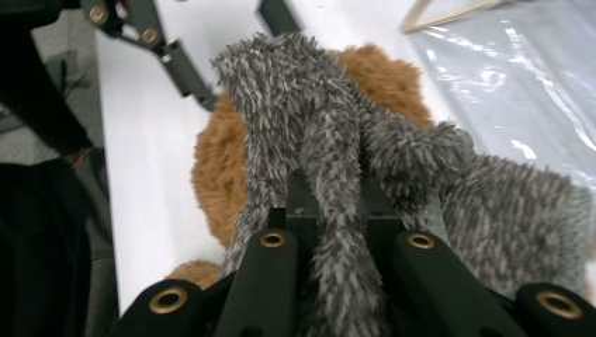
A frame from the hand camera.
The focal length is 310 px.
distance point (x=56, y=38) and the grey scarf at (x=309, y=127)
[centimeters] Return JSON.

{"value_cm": 171.9}

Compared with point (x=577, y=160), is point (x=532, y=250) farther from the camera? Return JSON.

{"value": false}

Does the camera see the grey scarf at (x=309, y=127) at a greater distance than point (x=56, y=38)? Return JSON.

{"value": false}

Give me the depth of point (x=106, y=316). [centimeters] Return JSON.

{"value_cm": 29.5}

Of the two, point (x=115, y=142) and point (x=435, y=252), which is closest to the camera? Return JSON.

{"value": "point (x=435, y=252)"}

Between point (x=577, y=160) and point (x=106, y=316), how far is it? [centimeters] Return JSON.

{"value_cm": 43.5}

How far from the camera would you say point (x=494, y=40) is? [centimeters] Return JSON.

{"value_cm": 29.6}

